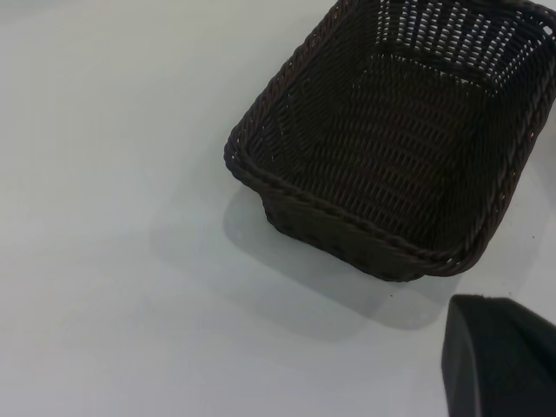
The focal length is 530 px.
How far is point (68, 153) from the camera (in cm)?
54.0
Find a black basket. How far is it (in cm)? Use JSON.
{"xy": [400, 148], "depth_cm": 51.4}
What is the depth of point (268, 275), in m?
0.47
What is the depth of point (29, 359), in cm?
43.3
